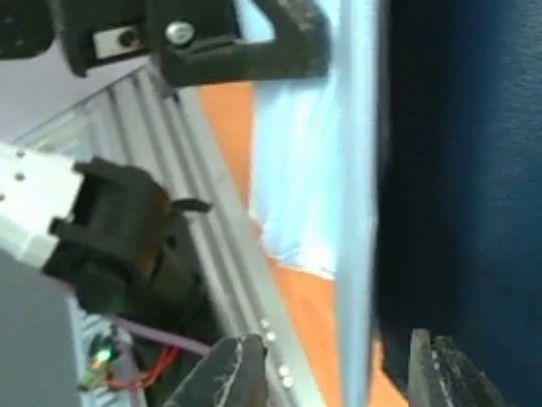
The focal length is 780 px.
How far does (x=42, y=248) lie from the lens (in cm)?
51.2

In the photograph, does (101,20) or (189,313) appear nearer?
(101,20)

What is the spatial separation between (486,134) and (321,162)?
0.063 meters

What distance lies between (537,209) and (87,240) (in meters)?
0.417

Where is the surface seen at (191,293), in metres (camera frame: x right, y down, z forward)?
(-0.059, 0.067, 0.608)

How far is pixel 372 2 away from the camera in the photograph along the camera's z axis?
126 mm

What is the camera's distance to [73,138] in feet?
2.702

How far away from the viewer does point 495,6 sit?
0.370 feet

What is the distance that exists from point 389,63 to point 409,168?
0.75 inches

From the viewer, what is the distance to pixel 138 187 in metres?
0.539

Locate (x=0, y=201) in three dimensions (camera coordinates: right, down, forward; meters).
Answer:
(-0.167, -0.002, 0.498)

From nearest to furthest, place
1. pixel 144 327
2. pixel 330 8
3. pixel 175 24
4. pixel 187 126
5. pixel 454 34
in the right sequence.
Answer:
pixel 454 34
pixel 330 8
pixel 175 24
pixel 144 327
pixel 187 126

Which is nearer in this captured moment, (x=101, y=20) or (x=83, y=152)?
(x=101, y=20)

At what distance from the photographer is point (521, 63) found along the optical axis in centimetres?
11.3

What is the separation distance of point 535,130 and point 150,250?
0.441m

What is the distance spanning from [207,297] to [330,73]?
472mm

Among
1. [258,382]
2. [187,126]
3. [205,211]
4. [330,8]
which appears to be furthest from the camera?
[187,126]

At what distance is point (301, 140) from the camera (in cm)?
18.8

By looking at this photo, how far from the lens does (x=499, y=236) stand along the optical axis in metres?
0.126

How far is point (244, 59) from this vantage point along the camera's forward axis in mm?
197

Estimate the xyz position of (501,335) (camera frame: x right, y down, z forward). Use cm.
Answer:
(3.9, 2.2, 13.1)

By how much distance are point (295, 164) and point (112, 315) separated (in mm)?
412

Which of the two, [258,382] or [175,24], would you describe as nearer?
[258,382]
